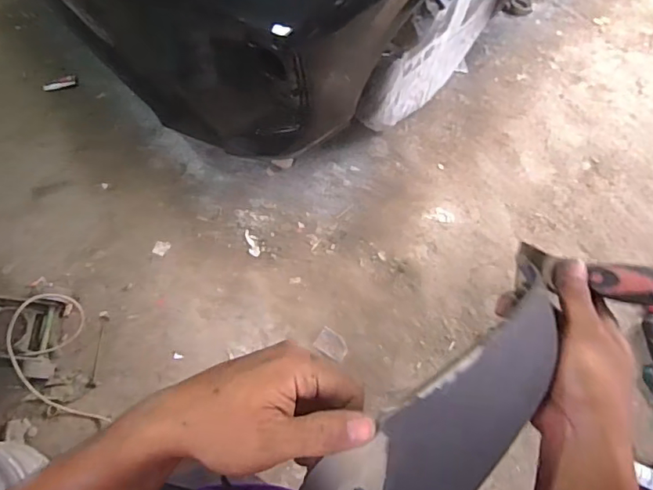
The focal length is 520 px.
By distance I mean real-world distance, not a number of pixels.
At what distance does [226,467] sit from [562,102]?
187.7 centimetres

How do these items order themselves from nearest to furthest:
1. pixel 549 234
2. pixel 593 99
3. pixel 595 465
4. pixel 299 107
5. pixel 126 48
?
pixel 595 465 < pixel 299 107 < pixel 126 48 < pixel 549 234 < pixel 593 99

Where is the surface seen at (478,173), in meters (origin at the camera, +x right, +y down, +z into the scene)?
(0.497, -0.238, 1.753)

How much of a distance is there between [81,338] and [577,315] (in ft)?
5.009

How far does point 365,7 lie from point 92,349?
1245mm

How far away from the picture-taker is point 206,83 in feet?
5.426

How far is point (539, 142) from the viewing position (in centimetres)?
181.2

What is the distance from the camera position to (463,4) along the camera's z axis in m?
1.459

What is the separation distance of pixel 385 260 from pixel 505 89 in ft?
2.541

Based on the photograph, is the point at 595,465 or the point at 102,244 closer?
the point at 595,465

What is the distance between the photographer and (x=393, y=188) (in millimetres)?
1736

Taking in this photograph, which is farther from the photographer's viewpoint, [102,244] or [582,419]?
[102,244]

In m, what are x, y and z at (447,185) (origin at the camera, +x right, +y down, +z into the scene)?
(0.390, -0.197, 1.730)

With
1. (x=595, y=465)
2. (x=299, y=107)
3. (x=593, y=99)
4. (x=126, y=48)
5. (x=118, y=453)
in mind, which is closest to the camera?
(x=118, y=453)

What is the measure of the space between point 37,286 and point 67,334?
7.17 inches

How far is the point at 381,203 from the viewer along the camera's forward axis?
5.645 ft

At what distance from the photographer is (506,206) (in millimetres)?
1723

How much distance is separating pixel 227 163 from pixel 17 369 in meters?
0.914

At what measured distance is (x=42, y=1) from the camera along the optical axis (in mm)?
1784

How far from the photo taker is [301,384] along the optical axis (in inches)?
13.32

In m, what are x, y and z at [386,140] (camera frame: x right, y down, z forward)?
(0.202, -0.362, 1.812)

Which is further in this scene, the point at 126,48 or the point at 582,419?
the point at 126,48

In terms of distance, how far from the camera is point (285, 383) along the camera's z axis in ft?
1.089
